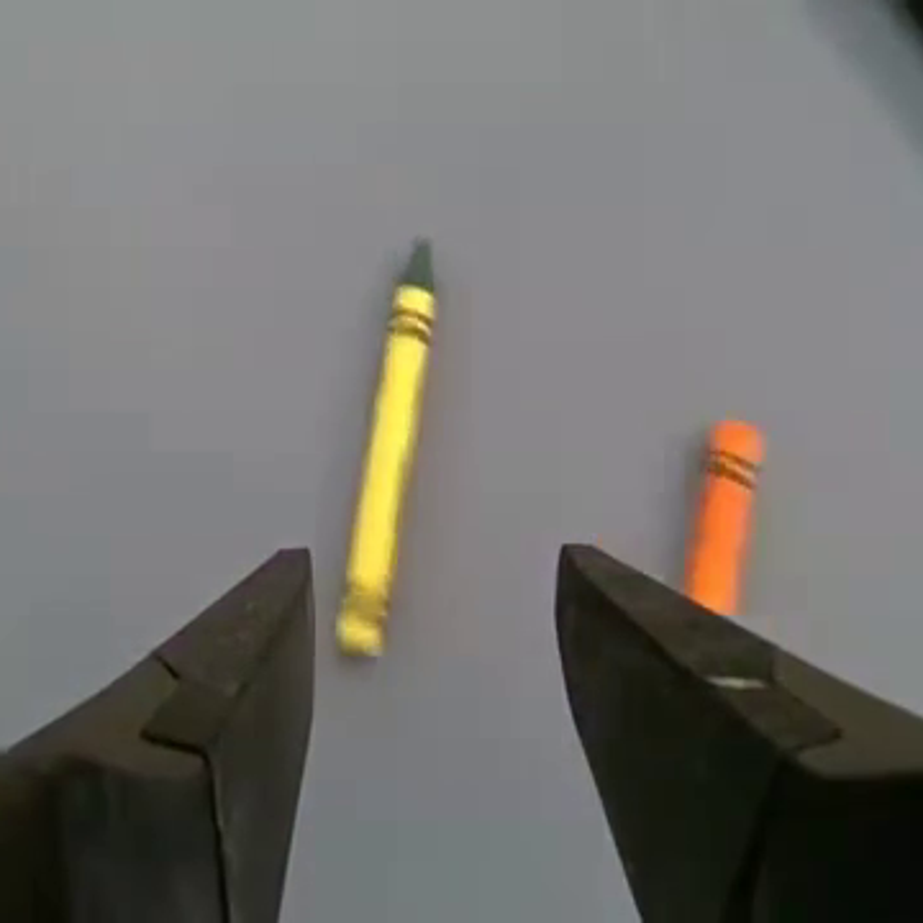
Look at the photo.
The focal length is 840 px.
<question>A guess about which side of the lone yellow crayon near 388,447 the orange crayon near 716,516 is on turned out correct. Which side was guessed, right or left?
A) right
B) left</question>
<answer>A</answer>
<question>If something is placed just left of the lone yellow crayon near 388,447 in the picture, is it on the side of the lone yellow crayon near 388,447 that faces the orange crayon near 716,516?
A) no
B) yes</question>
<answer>A</answer>
